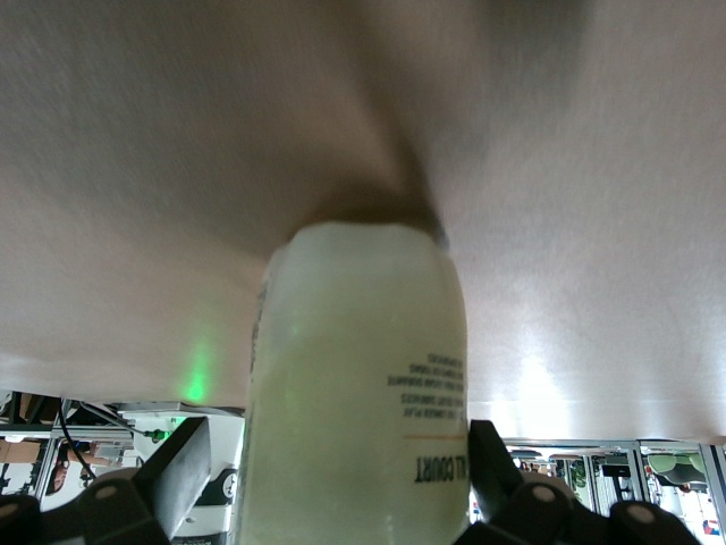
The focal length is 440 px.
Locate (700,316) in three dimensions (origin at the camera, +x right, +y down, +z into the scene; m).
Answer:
(0.178, 0.021, 0.232)

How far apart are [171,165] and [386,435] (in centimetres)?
9.5

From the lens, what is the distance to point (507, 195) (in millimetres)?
134

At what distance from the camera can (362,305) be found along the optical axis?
4.81 inches

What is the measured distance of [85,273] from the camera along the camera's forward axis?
20.1 centimetres

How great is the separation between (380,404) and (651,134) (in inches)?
3.78

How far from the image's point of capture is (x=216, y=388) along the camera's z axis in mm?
527

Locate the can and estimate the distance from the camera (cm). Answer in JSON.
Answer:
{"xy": [357, 375], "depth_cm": 11.7}

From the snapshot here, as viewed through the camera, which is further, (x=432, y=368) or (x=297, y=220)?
(x=297, y=220)

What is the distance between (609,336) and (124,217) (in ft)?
0.89

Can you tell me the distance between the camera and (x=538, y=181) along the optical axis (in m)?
0.13

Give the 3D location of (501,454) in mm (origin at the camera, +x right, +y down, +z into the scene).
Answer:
(38, 49, 122)

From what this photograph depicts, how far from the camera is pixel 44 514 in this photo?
0.10m

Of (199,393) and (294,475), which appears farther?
(199,393)

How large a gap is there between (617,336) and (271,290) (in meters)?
0.23

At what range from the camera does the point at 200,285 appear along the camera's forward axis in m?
0.21

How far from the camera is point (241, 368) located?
1.327 feet

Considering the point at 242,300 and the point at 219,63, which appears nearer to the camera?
the point at 219,63
